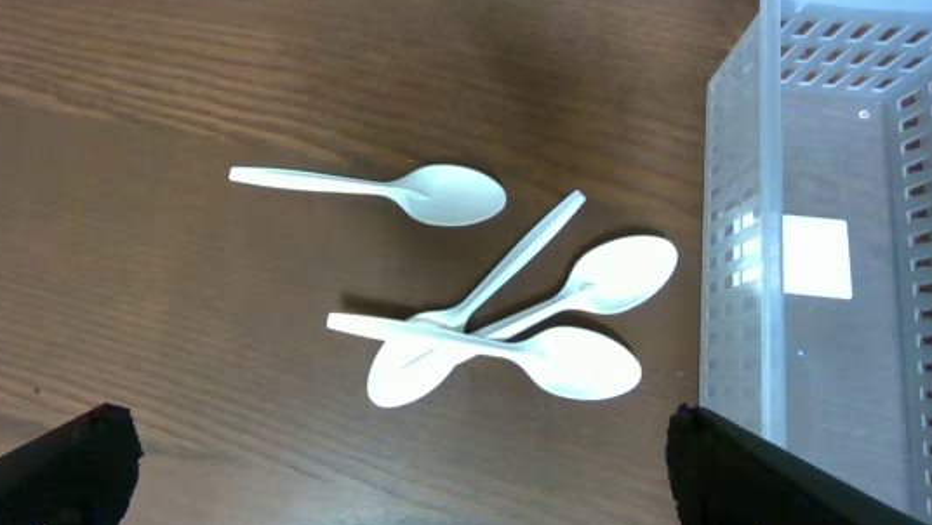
Is the closest approach of the TCP's axis to the spoon seen at column 447, row 193 within 1 in?
no

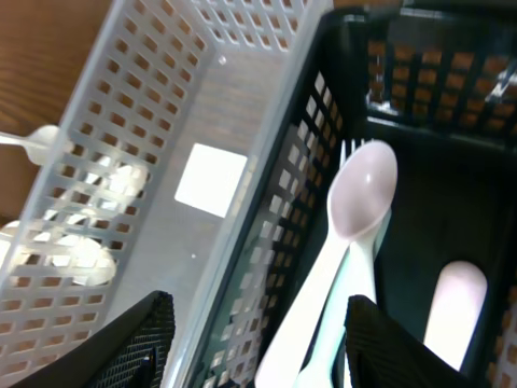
Is the closest approach of the TCP's axis to the fork seen at column 354, row 279 within 1.8 in?
no

